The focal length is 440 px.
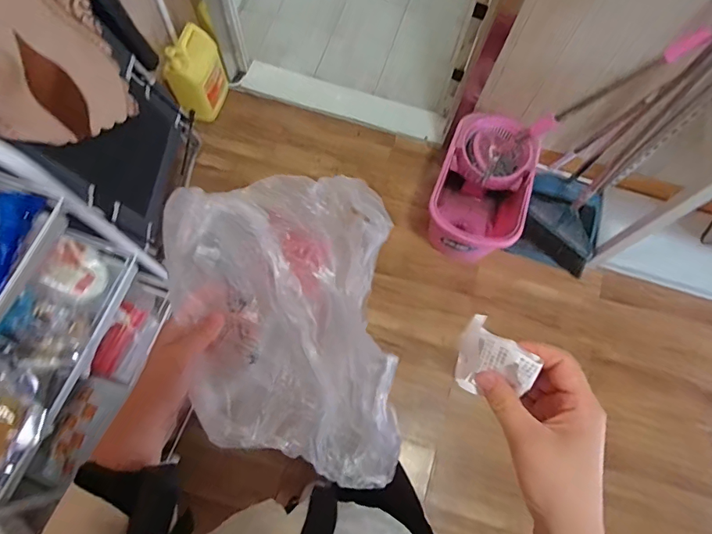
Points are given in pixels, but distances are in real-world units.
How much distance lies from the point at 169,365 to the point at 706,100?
1347mm

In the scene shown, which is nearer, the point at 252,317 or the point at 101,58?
the point at 252,317

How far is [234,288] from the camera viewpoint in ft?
1.475

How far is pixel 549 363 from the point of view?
0.313 m

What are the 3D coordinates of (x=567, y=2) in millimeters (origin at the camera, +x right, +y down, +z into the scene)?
(482, -604, 1015)

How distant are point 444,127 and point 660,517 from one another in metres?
1.385

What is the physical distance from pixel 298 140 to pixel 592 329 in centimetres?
117.8

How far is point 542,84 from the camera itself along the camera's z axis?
125.0cm

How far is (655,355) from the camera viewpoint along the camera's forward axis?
4.711 feet

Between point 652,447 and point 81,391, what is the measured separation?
1.517 metres

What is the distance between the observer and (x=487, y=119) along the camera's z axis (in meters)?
1.355

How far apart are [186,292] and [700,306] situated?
5.416 feet

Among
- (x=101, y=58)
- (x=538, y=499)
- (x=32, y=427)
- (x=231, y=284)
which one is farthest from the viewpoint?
(x=101, y=58)

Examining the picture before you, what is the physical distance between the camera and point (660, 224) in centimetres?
115.8

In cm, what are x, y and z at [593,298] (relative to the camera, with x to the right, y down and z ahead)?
(75.8, 10.0, 142.1)

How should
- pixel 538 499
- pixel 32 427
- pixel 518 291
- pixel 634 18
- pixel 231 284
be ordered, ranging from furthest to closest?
pixel 518 291, pixel 634 18, pixel 32 427, pixel 231 284, pixel 538 499

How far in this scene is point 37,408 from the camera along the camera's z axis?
1.830ft

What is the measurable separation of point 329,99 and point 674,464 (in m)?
1.656

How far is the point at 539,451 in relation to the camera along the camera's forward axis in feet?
0.969

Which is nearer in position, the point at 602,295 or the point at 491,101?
the point at 491,101

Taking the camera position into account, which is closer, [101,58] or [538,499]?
[538,499]

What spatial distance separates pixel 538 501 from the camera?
290 mm

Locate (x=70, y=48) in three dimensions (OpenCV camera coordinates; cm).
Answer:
(-55.5, -42.6, 85.6)
